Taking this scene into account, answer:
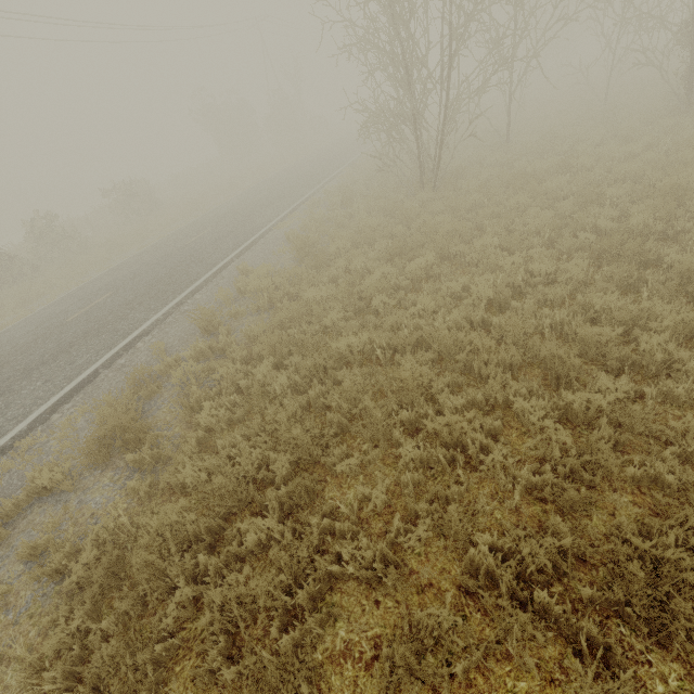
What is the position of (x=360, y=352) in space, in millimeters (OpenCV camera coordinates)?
(254, 112, 6504)

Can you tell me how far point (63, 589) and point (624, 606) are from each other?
19.0 ft

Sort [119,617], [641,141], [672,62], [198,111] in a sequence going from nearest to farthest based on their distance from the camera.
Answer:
[119,617]
[641,141]
[672,62]
[198,111]

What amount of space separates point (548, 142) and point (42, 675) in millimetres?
17434

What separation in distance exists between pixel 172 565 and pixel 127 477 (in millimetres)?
2205

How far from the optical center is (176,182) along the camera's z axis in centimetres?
3459

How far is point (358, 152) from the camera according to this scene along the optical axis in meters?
24.7

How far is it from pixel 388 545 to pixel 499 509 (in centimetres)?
124

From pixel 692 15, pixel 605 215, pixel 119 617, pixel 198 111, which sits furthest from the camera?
pixel 198 111

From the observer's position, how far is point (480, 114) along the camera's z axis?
9961mm

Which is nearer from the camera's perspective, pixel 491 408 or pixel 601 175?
pixel 491 408

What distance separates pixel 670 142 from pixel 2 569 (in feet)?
57.0

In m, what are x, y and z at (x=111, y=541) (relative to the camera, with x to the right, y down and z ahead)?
(-2.91, 2.40, 4.29)

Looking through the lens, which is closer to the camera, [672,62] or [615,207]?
[615,207]

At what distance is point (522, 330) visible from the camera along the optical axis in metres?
5.21

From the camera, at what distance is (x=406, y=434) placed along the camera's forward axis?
4773 millimetres

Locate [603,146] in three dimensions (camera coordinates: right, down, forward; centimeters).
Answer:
(883, -689, 1195)

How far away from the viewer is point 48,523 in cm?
469

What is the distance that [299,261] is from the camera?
34.2ft

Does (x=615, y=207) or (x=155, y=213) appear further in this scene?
(x=155, y=213)
